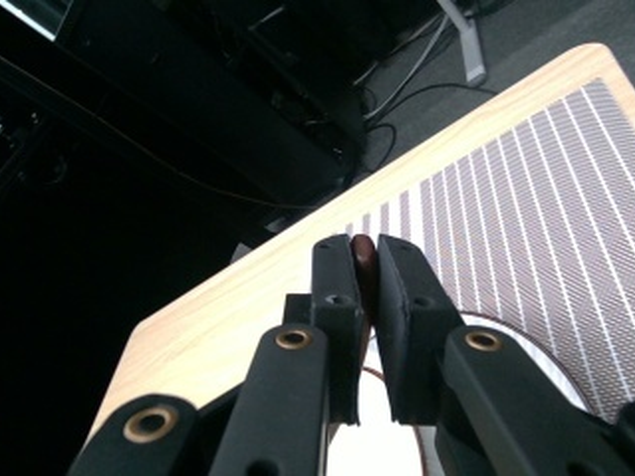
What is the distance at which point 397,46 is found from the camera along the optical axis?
2.057m

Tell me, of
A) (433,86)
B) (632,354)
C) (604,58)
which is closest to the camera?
(632,354)

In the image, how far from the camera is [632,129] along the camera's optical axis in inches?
10.14

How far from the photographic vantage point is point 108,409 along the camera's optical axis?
0.682 metres

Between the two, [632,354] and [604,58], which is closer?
[632,354]

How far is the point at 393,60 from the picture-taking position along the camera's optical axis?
2.048 metres

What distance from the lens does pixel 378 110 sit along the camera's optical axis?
75.10 inches

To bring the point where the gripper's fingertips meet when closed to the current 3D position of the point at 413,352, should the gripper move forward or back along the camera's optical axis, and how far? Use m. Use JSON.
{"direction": "back", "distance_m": 0.036}

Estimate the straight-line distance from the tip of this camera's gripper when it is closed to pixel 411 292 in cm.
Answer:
3.3

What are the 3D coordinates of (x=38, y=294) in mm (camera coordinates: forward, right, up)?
(1216, -792, -161)

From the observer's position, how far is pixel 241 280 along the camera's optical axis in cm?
55.5

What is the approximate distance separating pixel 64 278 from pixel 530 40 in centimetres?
164.4

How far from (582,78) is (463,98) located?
1321 millimetres

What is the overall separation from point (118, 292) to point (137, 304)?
0.076 m

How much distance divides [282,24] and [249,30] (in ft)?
0.885

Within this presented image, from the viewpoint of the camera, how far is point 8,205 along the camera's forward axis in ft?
3.968

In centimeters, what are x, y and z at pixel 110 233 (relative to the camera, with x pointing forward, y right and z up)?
(141.4, -68.2, 1.6)

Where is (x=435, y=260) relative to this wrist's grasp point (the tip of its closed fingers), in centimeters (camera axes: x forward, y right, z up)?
(20.9, 7.9, -0.8)

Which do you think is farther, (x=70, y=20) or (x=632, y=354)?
(x=70, y=20)

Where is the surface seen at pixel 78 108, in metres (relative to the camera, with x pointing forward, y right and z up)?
(1.299, -0.724, 0.394)

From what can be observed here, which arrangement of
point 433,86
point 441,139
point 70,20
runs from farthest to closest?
point 433,86, point 70,20, point 441,139

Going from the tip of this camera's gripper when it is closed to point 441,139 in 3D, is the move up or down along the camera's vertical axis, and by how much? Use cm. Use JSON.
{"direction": "up", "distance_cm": 9.9}

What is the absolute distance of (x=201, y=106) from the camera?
1474 millimetres

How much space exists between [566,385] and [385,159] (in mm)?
1548

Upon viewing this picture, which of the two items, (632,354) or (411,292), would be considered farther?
(632,354)

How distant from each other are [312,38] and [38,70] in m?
1.009

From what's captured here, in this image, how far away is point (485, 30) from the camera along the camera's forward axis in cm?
162.6
